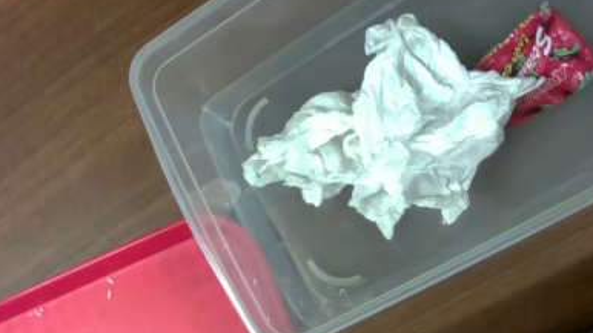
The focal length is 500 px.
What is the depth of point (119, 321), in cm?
38.1
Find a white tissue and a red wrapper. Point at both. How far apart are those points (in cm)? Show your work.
White tissue: pixel (395, 138), depth ~ 30.5 cm
Red wrapper: pixel (543, 51), depth ~ 30.7 cm
Gap across the image ~ 10.7 cm
Depth gap = 30.7 - 30.5 = 0.2 cm
Distance = sqrt(gap across the image**2 + depth gap**2) = sqrt(10.7**2 + 0.2**2) = 10.7 cm
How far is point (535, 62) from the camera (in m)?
0.308
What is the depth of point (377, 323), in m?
0.345
